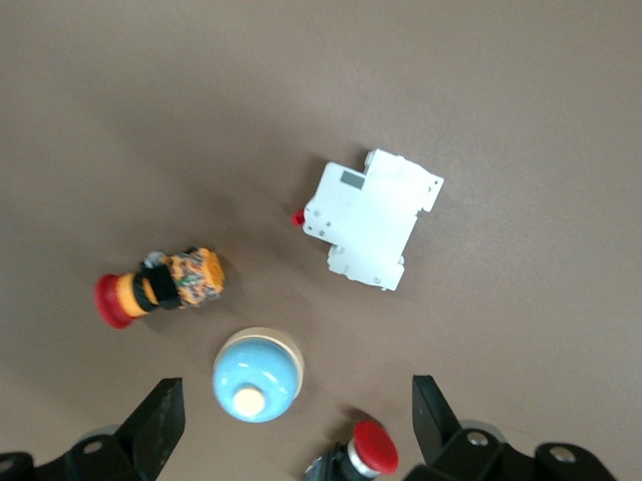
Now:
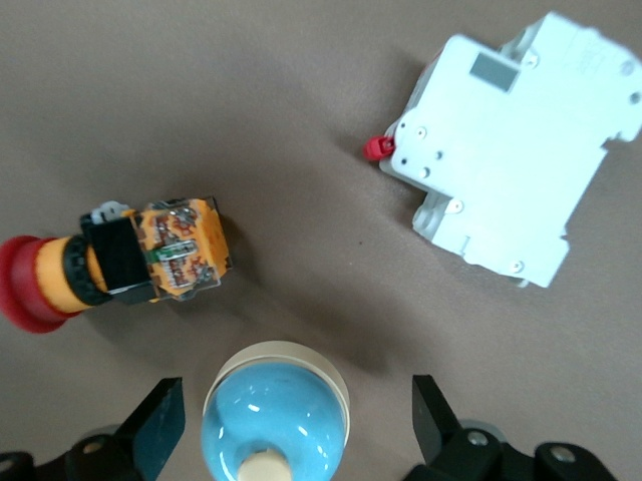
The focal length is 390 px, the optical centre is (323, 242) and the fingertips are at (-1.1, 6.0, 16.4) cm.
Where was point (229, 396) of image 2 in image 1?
[228, 358]
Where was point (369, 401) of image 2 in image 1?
[314, 361]
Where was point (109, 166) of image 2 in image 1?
[150, 229]
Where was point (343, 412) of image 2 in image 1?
[296, 367]
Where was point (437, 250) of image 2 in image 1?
[332, 273]
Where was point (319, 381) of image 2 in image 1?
[281, 350]
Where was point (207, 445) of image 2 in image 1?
[216, 385]
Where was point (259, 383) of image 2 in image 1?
[245, 351]
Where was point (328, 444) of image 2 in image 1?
[287, 385]
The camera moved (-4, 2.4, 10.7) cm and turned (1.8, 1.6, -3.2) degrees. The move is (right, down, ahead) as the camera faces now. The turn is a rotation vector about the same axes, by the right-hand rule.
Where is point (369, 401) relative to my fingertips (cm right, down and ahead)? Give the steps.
Match in image 1: (314, 361)
Lens distortion: small
With the camera's turn undone = (314, 361) rotated by (-1.8, -1.6, 3.2) degrees = (296, 374)
Parallax in x = 296 - 369 = -73 px
Pixels from centre = 296 - 323 = -27 px
Depth = (focal length · move right - pixels from centre · move ahead) / parallax = (390 · (-4) - (-27) · 10.7) / (-73) = (-1560 - (-288.9)) / (-73) = -1271.1 / (-73) = 17.4 cm
Right of the camera = (x - centre x) · depth / focal length = (369 - 323) · 17.4 / 390 = 2.1 cm
Down from the camera = (y - centre y) · depth / focal length = (401 - 242) · 17.4 / 390 = 7.1 cm
Offset = (right, down, depth) - fingertips = (2.1, 7.1, 17.4) - (-1.1, 6.0, 16.4) = (3.2, 1.1, 1.0) cm
Between the fingers? maybe
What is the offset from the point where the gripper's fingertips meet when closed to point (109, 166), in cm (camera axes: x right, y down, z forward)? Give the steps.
Match in image 1: (150, 229)
Lens distortion: small
With the camera's turn undone = (150, 229) rotated by (-1.8, -1.6, 3.2) degrees = (138, 231)
Parallax in y = 231 - 166 = 65 px
Pixels from centre = 231 - 242 = -11 px
Depth = (focal length · move down - pixels from centre · move ahead) / parallax = (390 · 2.4 - (-11) · 10.7) / 65 = (936 - (-117.7)) / 65 = 1053.7 / 65 = 16.2 cm
Right of the camera = (x - centre x) · depth / focal length = (109 - 323) · 16.2 / 390 = -8.9 cm
Down from the camera = (y - centre y) · depth / focal length = (166 - 242) · 16.2 / 390 = -3.2 cm
Offset = (right, down, depth) - fingertips = (-8.9, -3.2, 16.2) - (-1.1, 6.0, 16.4) = (-7.8, -9.2, -0.2) cm
Between the fingers? no
